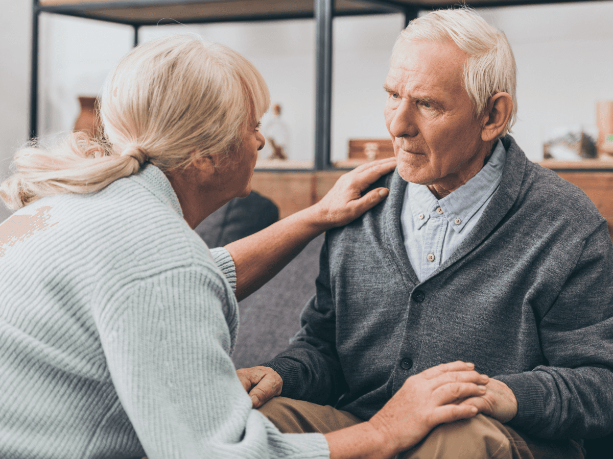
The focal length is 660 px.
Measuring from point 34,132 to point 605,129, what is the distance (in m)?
2.11

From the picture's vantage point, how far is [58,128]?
3487 mm

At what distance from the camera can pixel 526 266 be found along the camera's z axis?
113cm

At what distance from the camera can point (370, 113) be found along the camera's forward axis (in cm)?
270

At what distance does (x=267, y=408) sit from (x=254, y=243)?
1.24 ft

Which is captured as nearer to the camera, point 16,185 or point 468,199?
point 16,185

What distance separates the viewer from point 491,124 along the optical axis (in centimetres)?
123

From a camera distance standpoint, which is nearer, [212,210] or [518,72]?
[212,210]

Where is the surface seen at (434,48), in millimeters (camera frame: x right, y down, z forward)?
(229, -323, 1168)

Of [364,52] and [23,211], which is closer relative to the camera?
[23,211]

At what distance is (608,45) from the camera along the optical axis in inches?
88.1

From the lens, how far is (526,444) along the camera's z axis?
101cm

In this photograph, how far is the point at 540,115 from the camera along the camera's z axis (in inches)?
92.9

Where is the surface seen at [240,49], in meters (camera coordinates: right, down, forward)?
(-0.30, -0.82, 3.00)

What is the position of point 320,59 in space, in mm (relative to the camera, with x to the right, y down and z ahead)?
(44, -554, 2144)

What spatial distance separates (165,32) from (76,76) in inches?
21.7

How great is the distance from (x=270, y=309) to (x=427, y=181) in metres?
0.75

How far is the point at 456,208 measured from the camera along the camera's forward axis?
125cm

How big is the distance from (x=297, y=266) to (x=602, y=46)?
1.33 meters

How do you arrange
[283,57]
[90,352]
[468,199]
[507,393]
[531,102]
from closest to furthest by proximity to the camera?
[90,352], [507,393], [468,199], [531,102], [283,57]

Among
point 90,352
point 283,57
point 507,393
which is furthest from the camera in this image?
point 283,57

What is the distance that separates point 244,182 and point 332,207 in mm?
318

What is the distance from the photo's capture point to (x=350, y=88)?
2741 millimetres
